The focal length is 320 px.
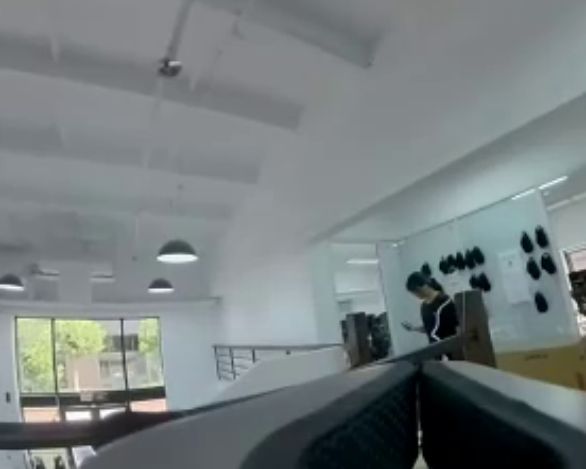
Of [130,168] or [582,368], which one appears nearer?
[582,368]

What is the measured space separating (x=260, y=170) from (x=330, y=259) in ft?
5.873

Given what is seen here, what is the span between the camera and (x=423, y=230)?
4450mm

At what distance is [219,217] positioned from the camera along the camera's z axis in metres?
6.029

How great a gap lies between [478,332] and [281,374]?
164.3 cm

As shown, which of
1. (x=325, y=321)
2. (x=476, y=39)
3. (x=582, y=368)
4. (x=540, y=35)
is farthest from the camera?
(x=325, y=321)

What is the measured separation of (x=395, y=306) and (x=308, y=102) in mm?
3105

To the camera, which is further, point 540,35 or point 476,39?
point 476,39

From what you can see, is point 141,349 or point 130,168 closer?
point 130,168

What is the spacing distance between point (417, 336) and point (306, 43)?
4.036 metres

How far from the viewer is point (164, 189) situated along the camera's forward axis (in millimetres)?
5194

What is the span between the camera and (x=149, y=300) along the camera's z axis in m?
6.249

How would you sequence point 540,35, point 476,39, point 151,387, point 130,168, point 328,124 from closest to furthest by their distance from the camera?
point 540,35
point 476,39
point 328,124
point 130,168
point 151,387

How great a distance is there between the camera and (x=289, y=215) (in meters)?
4.044

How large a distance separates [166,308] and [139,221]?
2.031 metres

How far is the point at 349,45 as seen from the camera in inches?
104.34

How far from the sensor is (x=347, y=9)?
2.338 meters

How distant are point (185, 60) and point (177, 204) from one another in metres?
3.038

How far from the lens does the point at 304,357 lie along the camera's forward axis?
2813 mm

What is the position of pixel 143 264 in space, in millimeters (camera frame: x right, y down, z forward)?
(-2901, 581, 6427)

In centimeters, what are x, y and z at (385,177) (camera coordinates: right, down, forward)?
(72.7, -46.6, 249.2)

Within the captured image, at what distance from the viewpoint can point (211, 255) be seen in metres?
6.872

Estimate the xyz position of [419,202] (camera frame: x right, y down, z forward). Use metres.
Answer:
(1.852, -0.471, 4.504)
